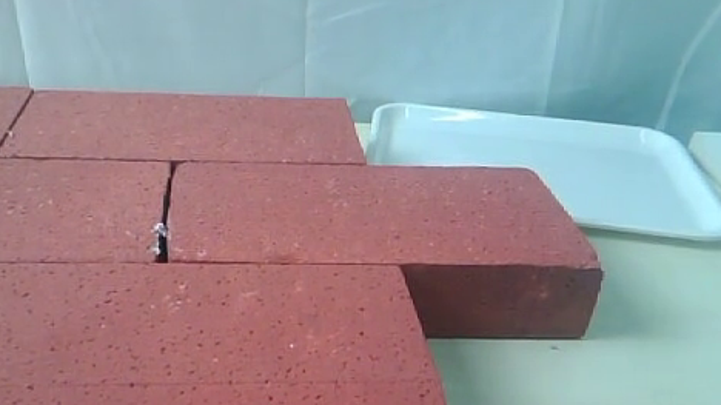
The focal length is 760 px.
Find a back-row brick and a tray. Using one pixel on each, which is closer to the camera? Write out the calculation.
Back-row brick: at (498, 264), depth ~ 39.9 cm
Tray: at (621, 179), depth ~ 60.1 cm
Compare the depths: 39.9 < 60.1
Closer to the camera: back-row brick
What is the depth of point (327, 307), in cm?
36.2
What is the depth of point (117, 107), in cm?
55.3
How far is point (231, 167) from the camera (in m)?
0.483
